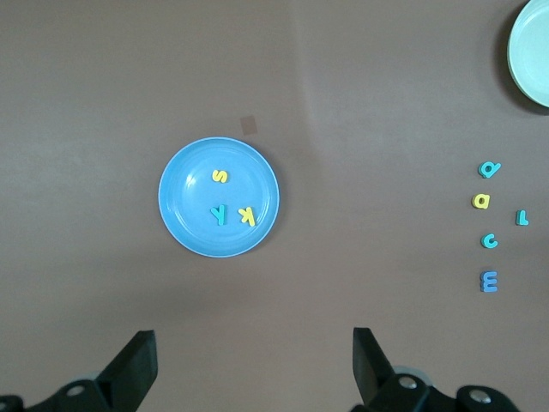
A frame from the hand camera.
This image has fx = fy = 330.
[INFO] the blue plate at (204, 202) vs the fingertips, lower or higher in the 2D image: Higher
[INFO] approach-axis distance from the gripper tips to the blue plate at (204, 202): 40 cm
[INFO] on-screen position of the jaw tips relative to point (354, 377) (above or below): Above
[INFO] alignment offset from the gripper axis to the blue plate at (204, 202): Left 11 cm / up 4 cm
